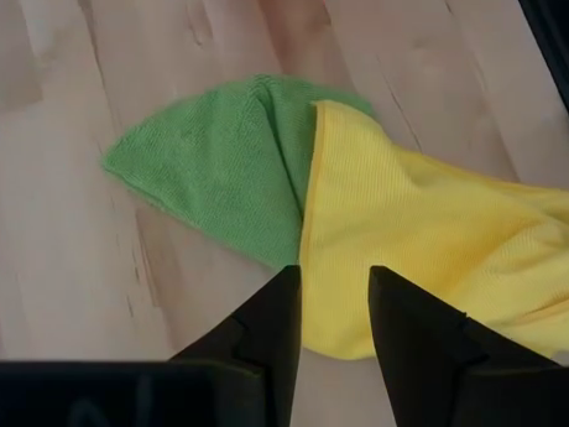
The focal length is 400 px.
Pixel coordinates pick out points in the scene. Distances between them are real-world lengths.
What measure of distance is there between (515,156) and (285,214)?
183 millimetres

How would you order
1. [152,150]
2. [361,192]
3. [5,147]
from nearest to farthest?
[361,192] < [152,150] < [5,147]

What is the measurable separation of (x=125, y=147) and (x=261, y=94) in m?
0.10

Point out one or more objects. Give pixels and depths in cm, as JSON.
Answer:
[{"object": "green towel", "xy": [217, 166], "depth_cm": 27.3}]

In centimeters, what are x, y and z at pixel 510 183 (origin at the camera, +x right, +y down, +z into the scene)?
(16.6, -2.2, 28.5)

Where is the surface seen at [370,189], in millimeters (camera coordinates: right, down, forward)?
(53, -14, 242)

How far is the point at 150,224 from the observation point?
0.976 feet

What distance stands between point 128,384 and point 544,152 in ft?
1.12

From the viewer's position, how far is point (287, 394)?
8.1cm

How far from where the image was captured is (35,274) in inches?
11.56

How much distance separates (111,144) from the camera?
30.9 cm

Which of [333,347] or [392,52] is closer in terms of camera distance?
[333,347]

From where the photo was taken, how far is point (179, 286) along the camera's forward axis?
28.9 cm

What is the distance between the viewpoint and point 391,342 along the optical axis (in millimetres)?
85

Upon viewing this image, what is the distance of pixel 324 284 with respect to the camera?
0.26 metres

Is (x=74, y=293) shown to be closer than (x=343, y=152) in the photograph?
No

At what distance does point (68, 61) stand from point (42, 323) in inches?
7.87

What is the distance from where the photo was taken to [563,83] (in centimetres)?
30.2
